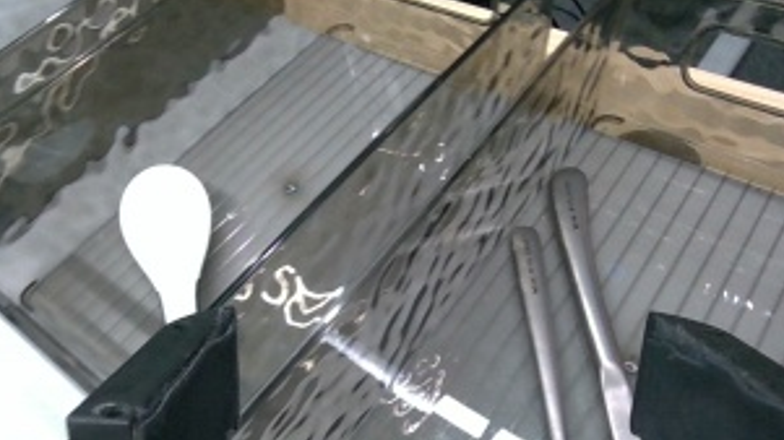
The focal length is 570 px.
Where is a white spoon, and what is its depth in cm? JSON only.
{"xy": [165, 222], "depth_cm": 27.0}
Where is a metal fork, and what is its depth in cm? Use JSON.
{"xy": [548, 378], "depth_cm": 21.9}
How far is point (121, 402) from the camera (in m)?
0.065
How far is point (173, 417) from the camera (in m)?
0.070
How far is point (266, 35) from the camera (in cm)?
33.6
